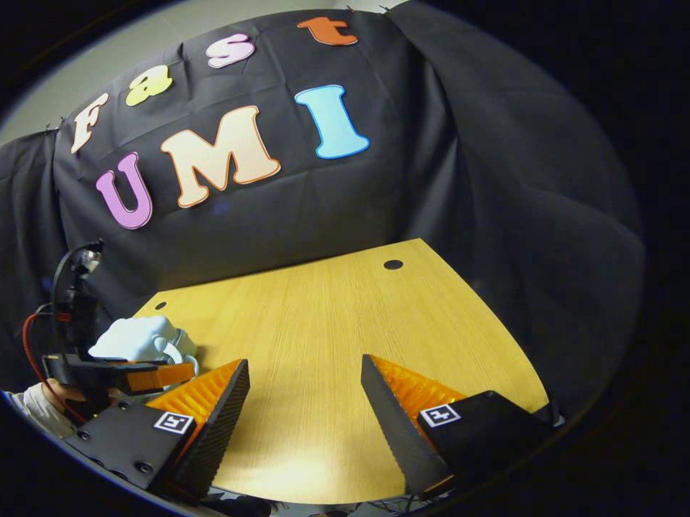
Are the camera and the spot at (x=209, y=228) separated by more than 50 cm? Yep
What is the depth value of the spot at (x=392, y=425), in centimeters? No need to be exact. Answer in a sentence. It's roughly 8 cm from the lens.
Estimate the true distance between the spot at (x=342, y=207) and the spot at (x=254, y=235). [centimeters] No need to be exact. Tell me briefly. 31 cm
How far away does the spot at (x=215, y=114) sit from the point where this was shot, in centimeters? No need to be exact. Answer in a sentence. It's roughly 52 cm from the lens.
Distance of the spot at (x=342, y=207) from the lens, in centimeters? No need to be exact. Tell me briefly. 72 cm or so.
The spot at (x=290, y=155) is how far from the camera, in centimeters? No need to be exact. Answer in a sentence. That's 62 cm.
